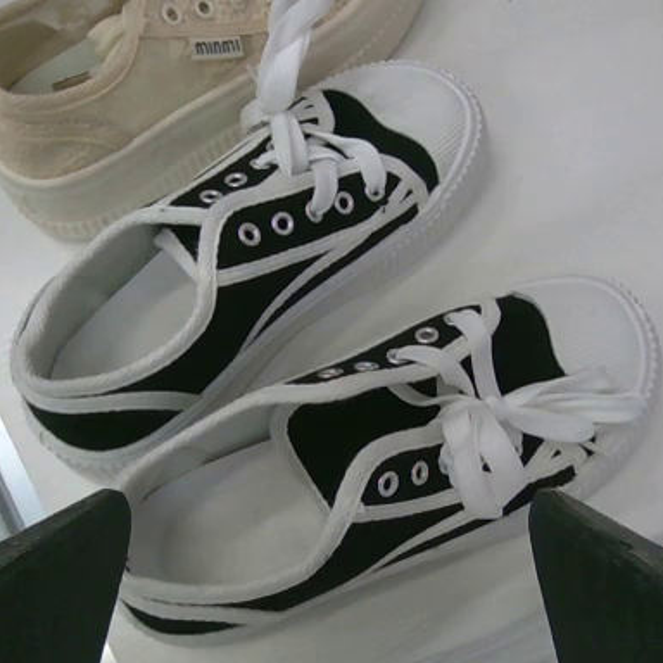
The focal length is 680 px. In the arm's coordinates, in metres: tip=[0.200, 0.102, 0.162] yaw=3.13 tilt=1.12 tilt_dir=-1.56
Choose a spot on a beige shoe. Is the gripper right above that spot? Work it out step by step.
Beige shoe: pixel (107, 99)
Spot straight below the gripper: (337, 538)
Error right in the image ≈ -0.097 m
Error up in the image ≈ 0.182 m
Image right, in the arm's axes = (cos(yaw), sin(yaw)) = (cos(3.13), sin(3.13)) = (-1.000, 0.012)
Image up, in the arm's axes = (-sin(yaw), cos(yaw)) = (-0.012, -1.000)
Move = error right × image right + error up × image up = -0.097 × (-1.000, 0.012) + 0.182 × (-0.012, -1.000) = (0.095, -0.183) m
New position = tip + move = (0.200, 0.102) + (0.095, -0.183) = (0.295, -0.081) m
Length of the move = √(0.095² + (-0.183)²) = 0.206 m
Lined up (within 0.02 m)? 0.206 ≥ 0.02, so no
